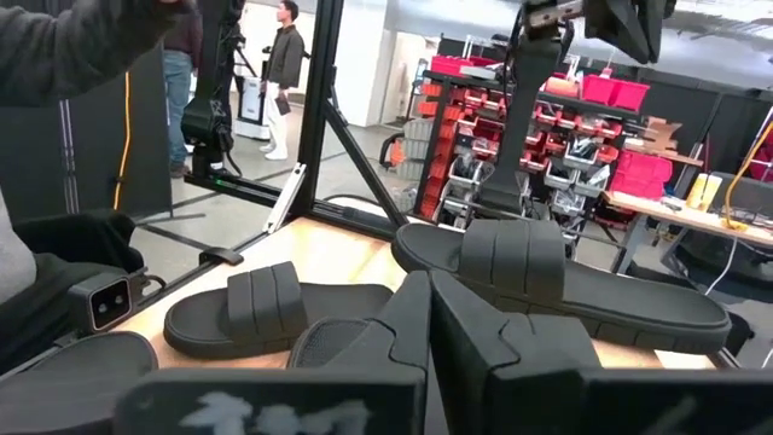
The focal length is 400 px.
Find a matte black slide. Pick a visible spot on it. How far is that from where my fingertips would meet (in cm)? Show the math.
Where the fingertips would meet: pixel (427, 286), depth ≈ 10.9 cm
Matte black slide: pixel (243, 320), depth ≈ 39.1 cm
Ahead = object depth - fingertip depth = 39.1 - 10.9 = 28.2 cm
Right of the fingertips ≈ -15.6 cm
Down from the fingertips ≈ 8.3 cm
Straight-line distance = sqrt(ahead^2 + right^2 + down^2) = sqrt(28.2^2 + (-15.6)^2 + 8.3^2) = 33.3 cm
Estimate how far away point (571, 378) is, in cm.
3.8
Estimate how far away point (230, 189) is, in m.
0.825
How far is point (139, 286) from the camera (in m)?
0.434
